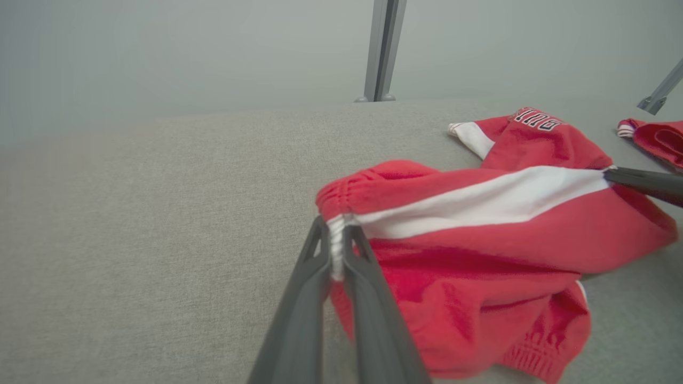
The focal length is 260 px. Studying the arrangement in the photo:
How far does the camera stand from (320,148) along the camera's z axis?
28.5cm

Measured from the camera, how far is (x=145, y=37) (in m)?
0.49

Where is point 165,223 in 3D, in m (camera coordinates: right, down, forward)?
(-0.140, 0.016, 0.210)

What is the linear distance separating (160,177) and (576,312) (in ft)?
1.11

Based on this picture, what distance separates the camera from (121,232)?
0.666ft

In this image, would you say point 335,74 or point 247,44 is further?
point 335,74

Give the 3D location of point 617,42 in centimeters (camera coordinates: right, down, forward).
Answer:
(76.3, -44.3, 66.2)

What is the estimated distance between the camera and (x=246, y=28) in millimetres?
514

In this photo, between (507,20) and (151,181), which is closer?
(151,181)

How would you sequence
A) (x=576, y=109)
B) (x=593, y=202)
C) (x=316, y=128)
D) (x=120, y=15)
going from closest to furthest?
(x=593, y=202), (x=316, y=128), (x=576, y=109), (x=120, y=15)

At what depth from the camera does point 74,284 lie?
0.17 m

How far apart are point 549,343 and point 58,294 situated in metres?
0.31

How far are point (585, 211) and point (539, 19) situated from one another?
69.3 centimetres

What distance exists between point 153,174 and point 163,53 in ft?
1.38

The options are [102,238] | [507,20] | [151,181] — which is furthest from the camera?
[507,20]

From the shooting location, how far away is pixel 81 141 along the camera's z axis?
0.30 metres

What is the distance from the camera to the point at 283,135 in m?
0.31

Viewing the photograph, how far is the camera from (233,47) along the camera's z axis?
1.753ft

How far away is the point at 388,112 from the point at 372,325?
340 millimetres

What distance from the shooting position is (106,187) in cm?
24.0

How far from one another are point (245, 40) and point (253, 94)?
11.4cm

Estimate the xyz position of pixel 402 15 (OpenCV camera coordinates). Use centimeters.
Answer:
(13.6, -40.7, 55.3)
